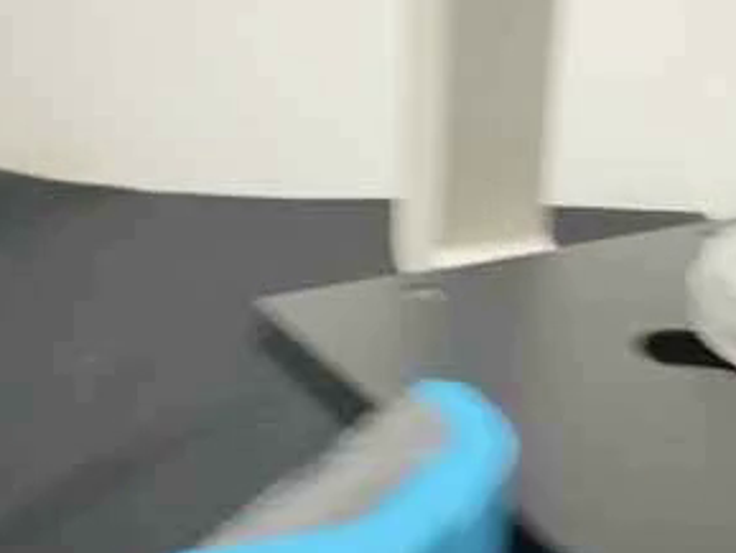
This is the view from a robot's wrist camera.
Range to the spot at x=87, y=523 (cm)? About 49.8 centimeters from the camera.
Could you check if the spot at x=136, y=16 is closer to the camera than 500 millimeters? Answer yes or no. No
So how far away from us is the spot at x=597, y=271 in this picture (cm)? Approximately 27.1 centimeters.
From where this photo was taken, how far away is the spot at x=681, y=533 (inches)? That's 6.5 inches.
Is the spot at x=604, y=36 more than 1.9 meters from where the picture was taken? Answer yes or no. No
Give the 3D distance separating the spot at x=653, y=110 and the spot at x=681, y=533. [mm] Looks like 769 millimeters.
